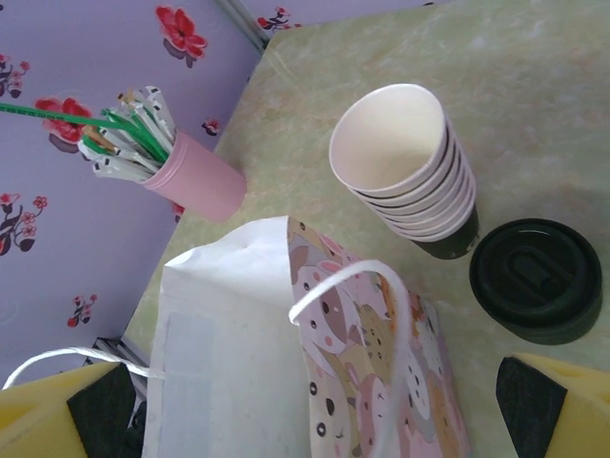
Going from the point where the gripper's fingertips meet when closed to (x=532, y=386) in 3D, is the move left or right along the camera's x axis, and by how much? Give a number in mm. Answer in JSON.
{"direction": "right", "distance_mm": 47}

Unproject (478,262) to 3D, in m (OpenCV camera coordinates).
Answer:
(0.139, 0.027, 0.300)

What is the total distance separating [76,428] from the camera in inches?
2.89

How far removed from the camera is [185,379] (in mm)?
248

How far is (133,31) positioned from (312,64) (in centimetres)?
32.9

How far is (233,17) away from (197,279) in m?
0.716

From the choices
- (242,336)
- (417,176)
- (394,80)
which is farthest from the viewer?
(394,80)

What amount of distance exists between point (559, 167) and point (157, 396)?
0.434 metres

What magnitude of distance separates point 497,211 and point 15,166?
70.2 cm

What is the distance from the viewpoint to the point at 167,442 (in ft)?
0.731

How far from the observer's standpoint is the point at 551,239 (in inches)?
10.82

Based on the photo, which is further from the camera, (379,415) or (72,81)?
(72,81)

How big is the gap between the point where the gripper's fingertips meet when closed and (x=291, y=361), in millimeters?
268

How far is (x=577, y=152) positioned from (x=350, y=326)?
346mm

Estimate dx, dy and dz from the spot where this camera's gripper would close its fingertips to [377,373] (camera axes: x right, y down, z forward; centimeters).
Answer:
(4.0, 4.8, 12.5)

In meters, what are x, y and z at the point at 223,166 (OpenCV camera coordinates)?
(-0.142, -0.107, 0.627)

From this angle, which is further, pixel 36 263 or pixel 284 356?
pixel 36 263

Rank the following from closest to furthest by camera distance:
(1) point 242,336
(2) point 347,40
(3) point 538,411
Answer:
(3) point 538,411 → (1) point 242,336 → (2) point 347,40

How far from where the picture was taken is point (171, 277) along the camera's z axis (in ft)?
0.853

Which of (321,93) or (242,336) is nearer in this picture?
(242,336)

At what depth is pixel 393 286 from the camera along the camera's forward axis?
29.4cm

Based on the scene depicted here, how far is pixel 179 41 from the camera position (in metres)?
0.732

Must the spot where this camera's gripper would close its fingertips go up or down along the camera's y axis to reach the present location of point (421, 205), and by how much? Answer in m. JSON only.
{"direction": "up", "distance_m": 0.054}

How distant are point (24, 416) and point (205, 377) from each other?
0.209 meters

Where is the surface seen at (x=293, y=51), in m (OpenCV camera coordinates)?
(-0.030, -0.361, 0.747)

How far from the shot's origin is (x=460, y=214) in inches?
12.39

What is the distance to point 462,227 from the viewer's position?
1.118ft
